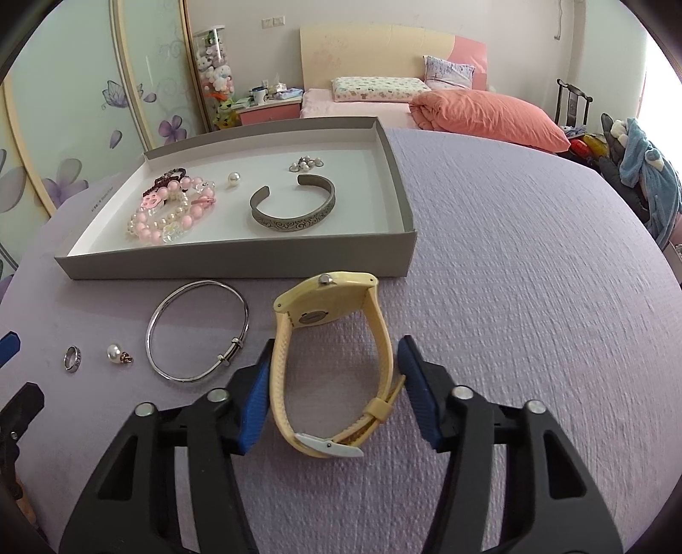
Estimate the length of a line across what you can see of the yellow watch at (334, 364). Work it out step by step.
True size ≈ 4.8 cm
Opposite edges: (270, 364), (393, 364)
Apparent size = 393 − 270 = 123 px
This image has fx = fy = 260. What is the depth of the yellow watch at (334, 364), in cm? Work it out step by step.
Distance from the camera = focal length × true size ÷ apparent size = 260 × 4.8 ÷ 123 = 10.1 cm
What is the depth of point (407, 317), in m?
0.137
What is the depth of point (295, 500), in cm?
8.1
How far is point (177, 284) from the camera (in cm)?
15.6
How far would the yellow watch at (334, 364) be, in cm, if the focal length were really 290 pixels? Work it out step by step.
Distance from the camera = focal length × true size ÷ apparent size = 290 × 4.8 ÷ 123 = 11.3 cm
